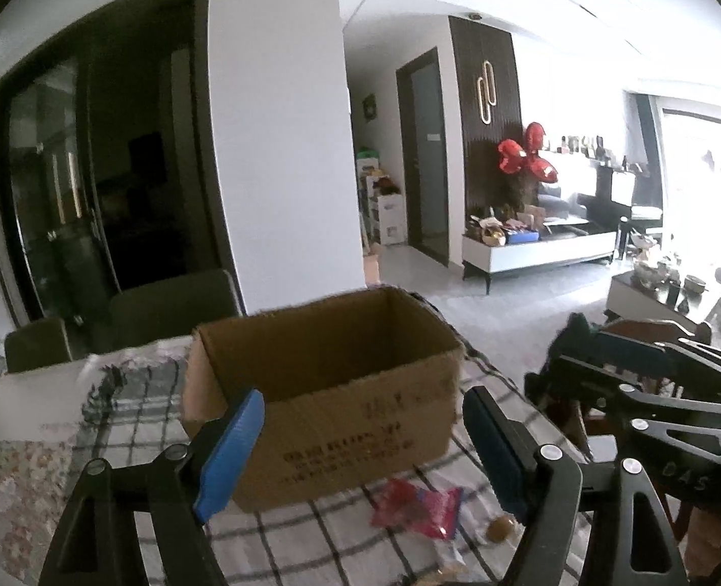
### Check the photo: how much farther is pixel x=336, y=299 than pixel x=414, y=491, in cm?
9.9 centimetres

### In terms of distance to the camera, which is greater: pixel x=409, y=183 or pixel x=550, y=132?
pixel x=409, y=183

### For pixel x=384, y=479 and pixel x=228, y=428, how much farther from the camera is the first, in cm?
19.8 centimetres

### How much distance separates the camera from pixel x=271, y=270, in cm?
137.6 centimetres

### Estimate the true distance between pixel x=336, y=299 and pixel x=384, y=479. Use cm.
20.3 centimetres

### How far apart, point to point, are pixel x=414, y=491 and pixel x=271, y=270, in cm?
125.0 centimetres

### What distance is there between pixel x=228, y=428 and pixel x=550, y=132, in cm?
326.4 centimetres

